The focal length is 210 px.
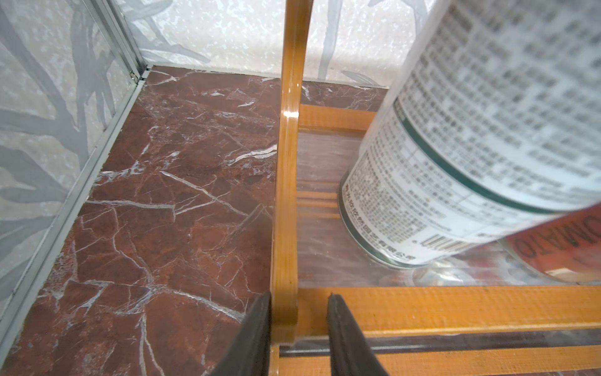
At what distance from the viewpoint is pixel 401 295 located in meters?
0.108

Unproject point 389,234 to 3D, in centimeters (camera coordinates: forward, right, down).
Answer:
(9.7, 4.1, 2.1)

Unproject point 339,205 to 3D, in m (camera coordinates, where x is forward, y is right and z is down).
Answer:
(0.126, 0.024, 0.010)

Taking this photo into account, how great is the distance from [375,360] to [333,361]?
0.057 ft

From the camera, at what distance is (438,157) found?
65 millimetres

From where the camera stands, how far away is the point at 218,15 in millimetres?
379

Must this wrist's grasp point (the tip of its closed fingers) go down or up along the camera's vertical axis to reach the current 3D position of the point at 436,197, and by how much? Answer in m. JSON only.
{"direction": "up", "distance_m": 0.047}

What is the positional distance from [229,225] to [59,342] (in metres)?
0.180

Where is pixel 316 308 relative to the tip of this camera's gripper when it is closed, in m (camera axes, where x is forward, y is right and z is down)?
(0.003, 0.008, 0.003)

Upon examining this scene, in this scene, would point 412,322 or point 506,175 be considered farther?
point 412,322

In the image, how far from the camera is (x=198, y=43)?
0.412m

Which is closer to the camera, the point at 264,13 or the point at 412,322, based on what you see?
the point at 412,322

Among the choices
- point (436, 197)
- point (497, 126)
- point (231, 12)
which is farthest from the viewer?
point (231, 12)

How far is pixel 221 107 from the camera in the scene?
375mm

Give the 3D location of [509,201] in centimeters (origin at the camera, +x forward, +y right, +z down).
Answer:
(6.0, 6.0, 0.4)

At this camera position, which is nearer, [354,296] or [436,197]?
[436,197]

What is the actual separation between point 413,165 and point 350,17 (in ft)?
1.430

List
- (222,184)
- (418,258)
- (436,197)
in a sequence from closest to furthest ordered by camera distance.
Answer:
(436,197)
(418,258)
(222,184)

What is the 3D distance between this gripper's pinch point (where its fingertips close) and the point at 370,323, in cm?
3.5

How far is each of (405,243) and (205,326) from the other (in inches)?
8.77

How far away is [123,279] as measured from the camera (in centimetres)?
23.0

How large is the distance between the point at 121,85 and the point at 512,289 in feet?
1.977

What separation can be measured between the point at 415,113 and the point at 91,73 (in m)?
0.496

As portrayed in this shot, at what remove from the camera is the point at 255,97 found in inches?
15.72

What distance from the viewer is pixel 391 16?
1.298ft

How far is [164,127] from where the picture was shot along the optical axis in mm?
336

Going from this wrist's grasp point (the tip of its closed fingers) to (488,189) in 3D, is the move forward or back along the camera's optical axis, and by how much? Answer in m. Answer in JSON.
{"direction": "back", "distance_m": 0.035}
